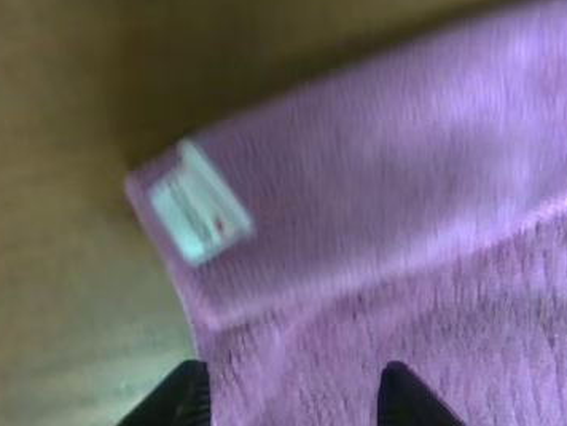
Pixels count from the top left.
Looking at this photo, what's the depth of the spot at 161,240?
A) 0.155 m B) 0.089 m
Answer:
A
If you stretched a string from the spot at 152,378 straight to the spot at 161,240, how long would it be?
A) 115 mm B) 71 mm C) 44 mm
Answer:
C
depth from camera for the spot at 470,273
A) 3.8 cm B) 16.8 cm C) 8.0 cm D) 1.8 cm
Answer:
B
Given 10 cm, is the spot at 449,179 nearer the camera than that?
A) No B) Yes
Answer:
A
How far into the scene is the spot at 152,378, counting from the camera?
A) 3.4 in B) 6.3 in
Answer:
B
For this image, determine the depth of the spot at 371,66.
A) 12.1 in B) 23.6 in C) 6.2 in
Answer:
C
